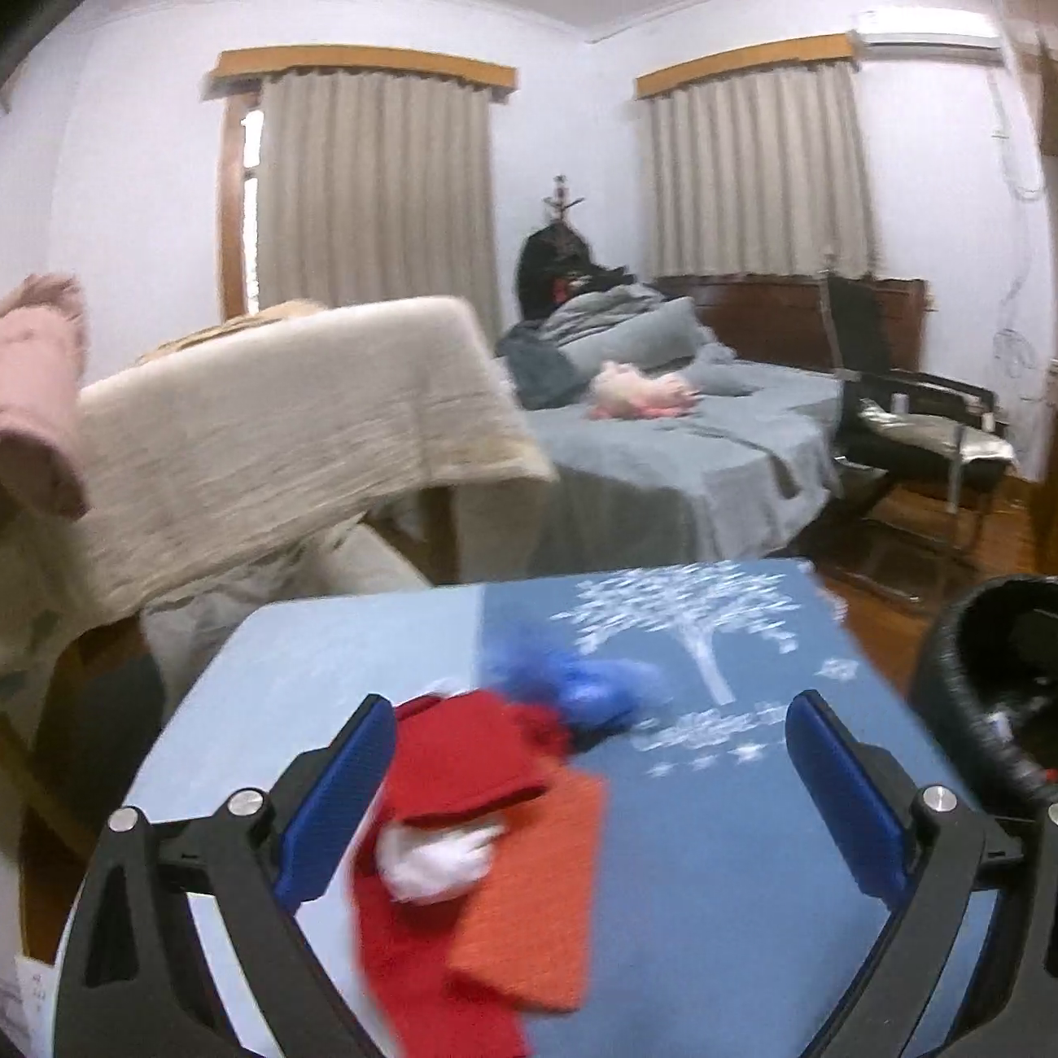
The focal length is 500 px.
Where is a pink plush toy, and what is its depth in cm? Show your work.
Position in the image: (620, 391)
Edges: (590, 389), (695, 392)
Span in pixels = sqrt((695 - 590)^2 + (392 - 389)^2) = 105 px
Actual span ≈ 29.1 cm
Depth = focal length * actual span / span in pixels = 500 * 29.1 / 105 = 138.6 cm
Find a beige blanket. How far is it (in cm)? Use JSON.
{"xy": [226, 449], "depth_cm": 46.3}
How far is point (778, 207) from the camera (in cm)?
215.8
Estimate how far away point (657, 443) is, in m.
1.05
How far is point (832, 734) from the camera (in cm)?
8.6
